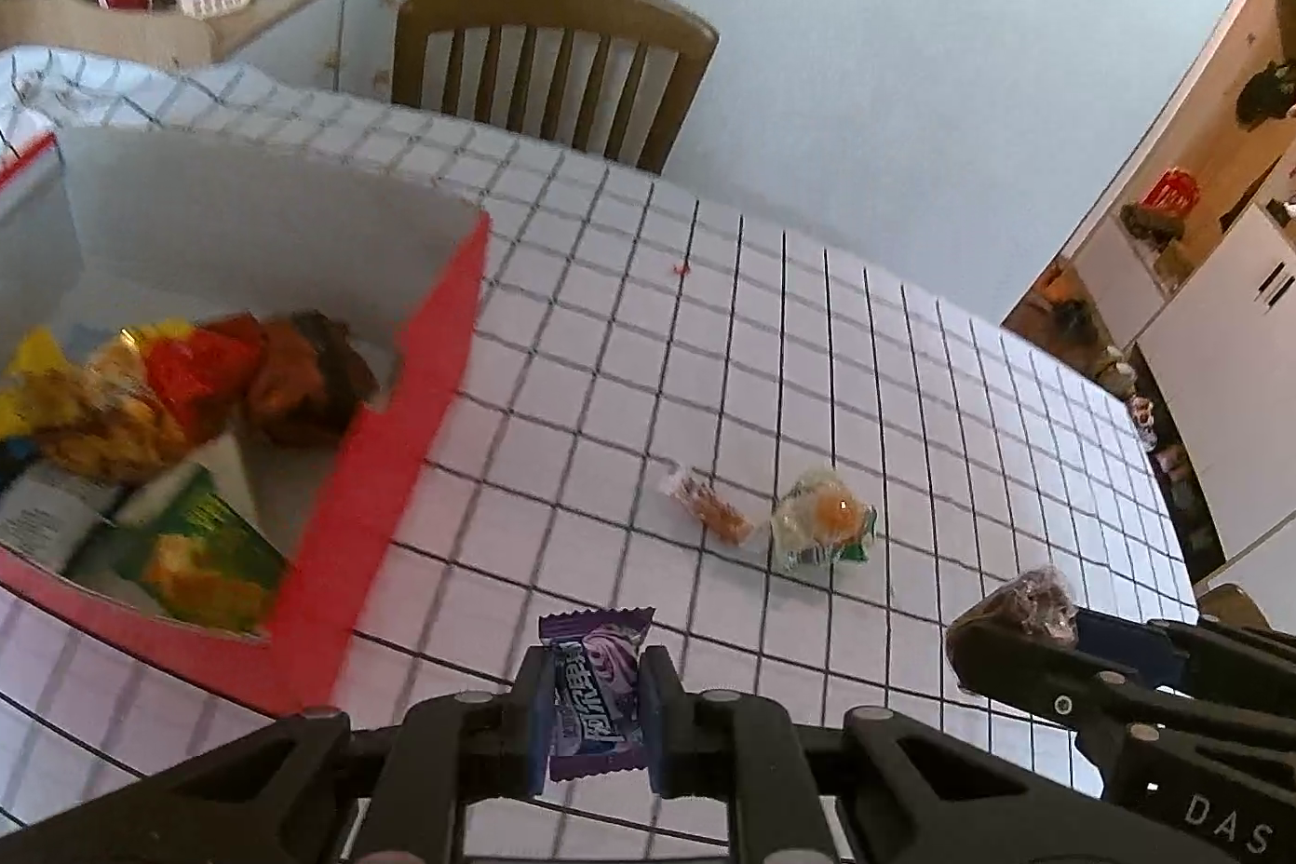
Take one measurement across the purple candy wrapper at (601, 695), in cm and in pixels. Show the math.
Actual span: about 3.8 cm
Endpoints: (595, 610), (607, 771)
Span in pixels = sqrt((607 - 595)^2 + (771 - 610)^2) = 161 px
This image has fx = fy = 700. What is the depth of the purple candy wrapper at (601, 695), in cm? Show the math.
Distance = focal length * actual span / span in pixels = 700 * 3.8 / 161 = 16.5 cm
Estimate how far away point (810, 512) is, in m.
0.336
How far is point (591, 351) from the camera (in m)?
0.400
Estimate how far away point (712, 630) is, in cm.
32.4
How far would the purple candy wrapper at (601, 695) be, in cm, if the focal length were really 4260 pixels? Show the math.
Distance = focal length * actual span / span in pixels = 4260 * 3.8 / 161 = 100.5 cm
